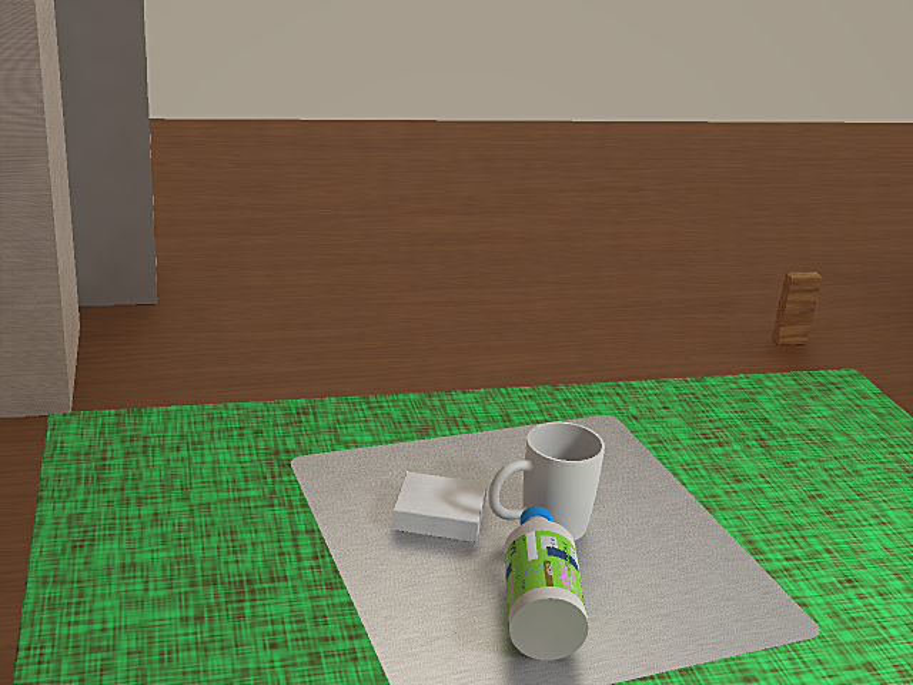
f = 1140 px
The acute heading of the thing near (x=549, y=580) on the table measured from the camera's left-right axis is 90 deg.
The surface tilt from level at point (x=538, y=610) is 90 deg.
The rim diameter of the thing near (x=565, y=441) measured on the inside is 68 mm.
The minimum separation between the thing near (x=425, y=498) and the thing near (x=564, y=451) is 14 mm.
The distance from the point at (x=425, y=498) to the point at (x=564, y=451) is 144 mm.
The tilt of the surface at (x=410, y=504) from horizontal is 1 deg.
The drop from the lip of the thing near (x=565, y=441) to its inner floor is 91 mm.
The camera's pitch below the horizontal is 26 deg.
